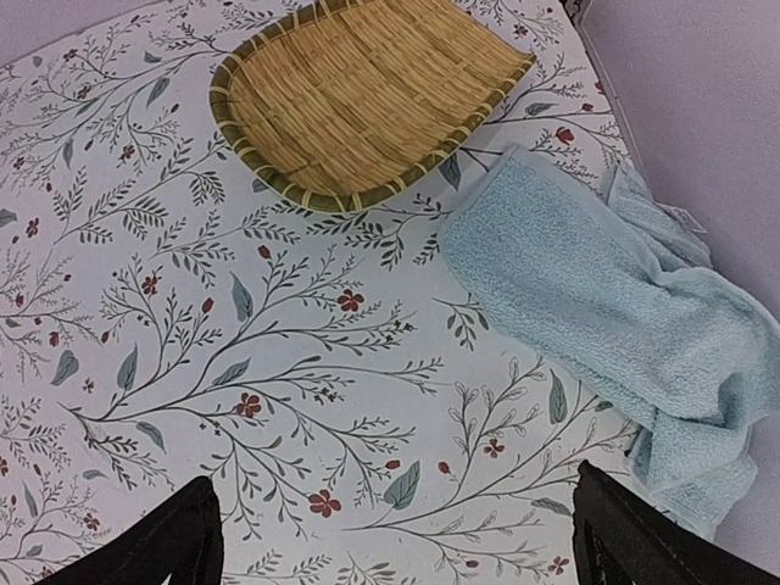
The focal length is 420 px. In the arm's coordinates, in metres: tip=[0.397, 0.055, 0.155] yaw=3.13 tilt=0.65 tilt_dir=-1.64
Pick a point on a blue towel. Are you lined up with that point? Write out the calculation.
Blue towel: pixel (607, 287)
Going straight down, the gripper lands at: (384, 429)
Gap right in the picture ≈ 0.140 m
Gap up in the picture ≈ 0.080 m
Picture right, in the arm's axes = (cos(yaw), sin(yaw)) = (cos(3.13), sin(3.13)) = (-1.000, 0.012)
Picture up, in the arm's axes = (-sin(yaw), cos(yaw)) = (-0.012, -1.000)
Move = gap right × picture right + gap up × picture up = 0.140 × (-1.000, 0.012) + 0.080 × (-0.012, -1.000) = (-0.141, -0.078) m
New position = tip + move = (0.397, 0.055) + (-0.141, -0.078) = (0.256, -0.023) m
Length of the move = √((-0.141)² + (-0.078)²) = 0.161 m
Lined up (within 0.02 m)? 0.161 ≥ 0.02, so no
